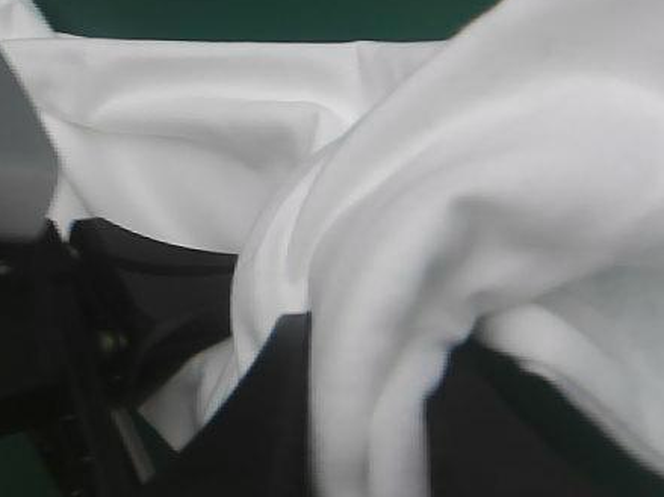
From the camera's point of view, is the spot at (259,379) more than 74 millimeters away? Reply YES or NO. YES.
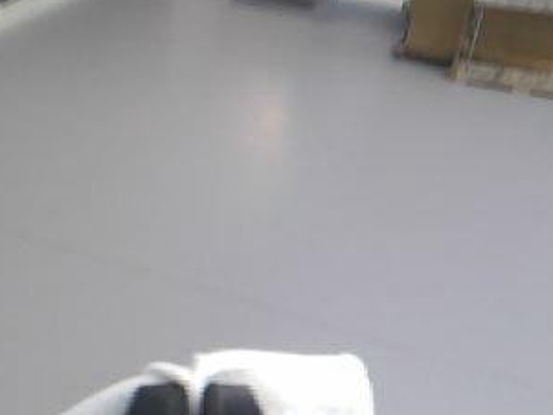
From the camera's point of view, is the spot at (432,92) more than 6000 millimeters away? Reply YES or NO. NO.
